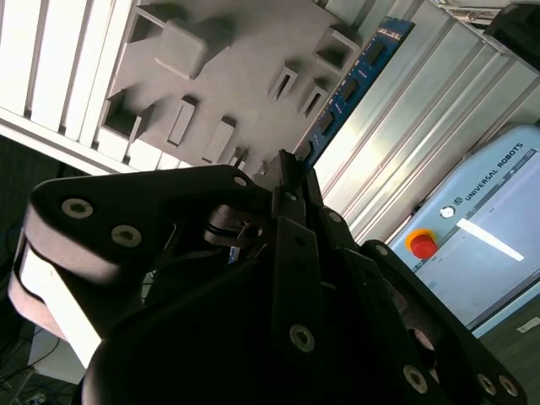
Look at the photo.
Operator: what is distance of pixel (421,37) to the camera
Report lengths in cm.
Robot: 32.9
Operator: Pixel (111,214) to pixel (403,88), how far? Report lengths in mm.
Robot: 354
